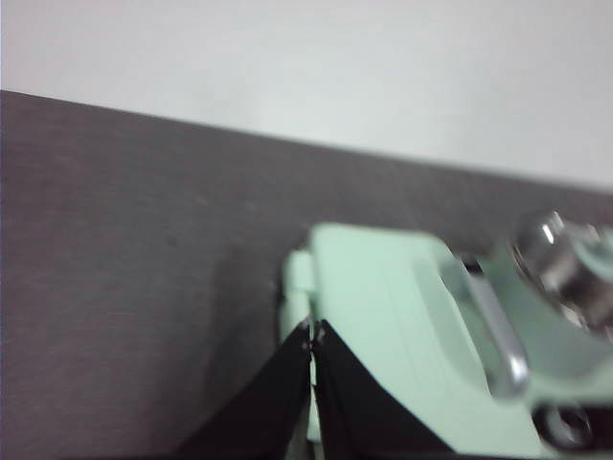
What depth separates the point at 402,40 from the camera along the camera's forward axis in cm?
66.5

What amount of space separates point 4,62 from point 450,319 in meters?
0.682

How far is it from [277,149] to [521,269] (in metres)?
0.435

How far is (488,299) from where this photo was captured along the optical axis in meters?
0.388

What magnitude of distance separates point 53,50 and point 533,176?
86.5 centimetres

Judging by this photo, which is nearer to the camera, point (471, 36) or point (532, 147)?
point (471, 36)

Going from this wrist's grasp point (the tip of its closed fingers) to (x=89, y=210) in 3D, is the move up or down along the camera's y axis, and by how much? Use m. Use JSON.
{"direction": "up", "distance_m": 0.053}

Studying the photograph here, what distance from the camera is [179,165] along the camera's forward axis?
2.033 ft

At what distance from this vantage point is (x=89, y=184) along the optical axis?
0.546 metres

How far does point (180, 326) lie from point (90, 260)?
0.125 m

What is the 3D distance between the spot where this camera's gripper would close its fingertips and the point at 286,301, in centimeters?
29.1

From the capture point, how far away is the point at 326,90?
27.74 inches

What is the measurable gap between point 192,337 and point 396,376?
0.663 ft

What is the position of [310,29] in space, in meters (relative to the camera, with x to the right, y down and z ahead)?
(-0.004, -0.293, 0.636)

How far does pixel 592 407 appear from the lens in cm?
41.5

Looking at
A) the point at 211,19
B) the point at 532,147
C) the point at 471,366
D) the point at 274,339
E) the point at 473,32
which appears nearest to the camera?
the point at 471,366

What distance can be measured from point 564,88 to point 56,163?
0.806 m

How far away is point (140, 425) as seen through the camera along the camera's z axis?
0.359 m

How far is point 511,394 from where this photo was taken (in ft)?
1.139

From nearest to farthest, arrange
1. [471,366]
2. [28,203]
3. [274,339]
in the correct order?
[471,366] → [274,339] → [28,203]

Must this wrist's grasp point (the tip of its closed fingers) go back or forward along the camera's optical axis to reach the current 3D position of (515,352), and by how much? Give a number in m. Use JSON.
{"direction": "forward", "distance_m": 0.228}

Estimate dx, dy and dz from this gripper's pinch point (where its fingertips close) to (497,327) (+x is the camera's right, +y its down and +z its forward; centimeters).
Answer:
(15.4, 5.2, 24.4)

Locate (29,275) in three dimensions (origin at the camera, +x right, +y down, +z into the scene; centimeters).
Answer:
(-28.1, 4.4, 43.1)

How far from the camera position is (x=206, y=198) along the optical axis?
0.582 meters

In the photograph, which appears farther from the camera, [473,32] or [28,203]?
[473,32]

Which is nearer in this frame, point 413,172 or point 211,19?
point 211,19

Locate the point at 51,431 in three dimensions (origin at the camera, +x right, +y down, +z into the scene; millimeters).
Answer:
(-204, 156, 338)
